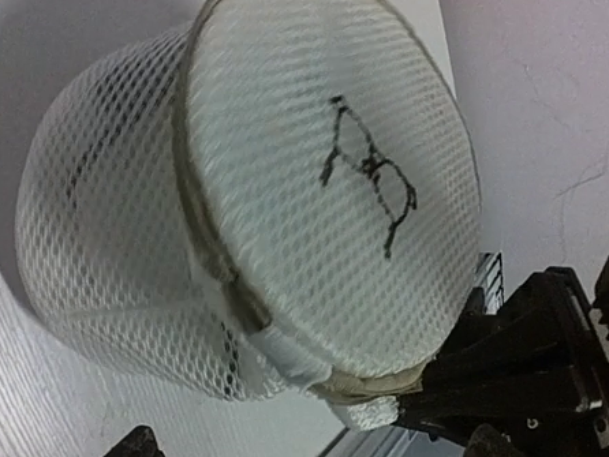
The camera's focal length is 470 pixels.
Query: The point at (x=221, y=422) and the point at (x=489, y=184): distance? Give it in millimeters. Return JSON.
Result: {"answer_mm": 593}
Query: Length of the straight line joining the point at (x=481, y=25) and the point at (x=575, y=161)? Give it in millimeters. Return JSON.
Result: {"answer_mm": 257}
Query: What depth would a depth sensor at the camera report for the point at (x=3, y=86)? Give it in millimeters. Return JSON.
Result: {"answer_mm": 177}
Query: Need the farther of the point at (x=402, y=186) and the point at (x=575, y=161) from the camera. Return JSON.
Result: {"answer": "point at (x=575, y=161)"}
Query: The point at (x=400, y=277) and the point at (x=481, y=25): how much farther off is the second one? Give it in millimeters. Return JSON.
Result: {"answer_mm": 480}
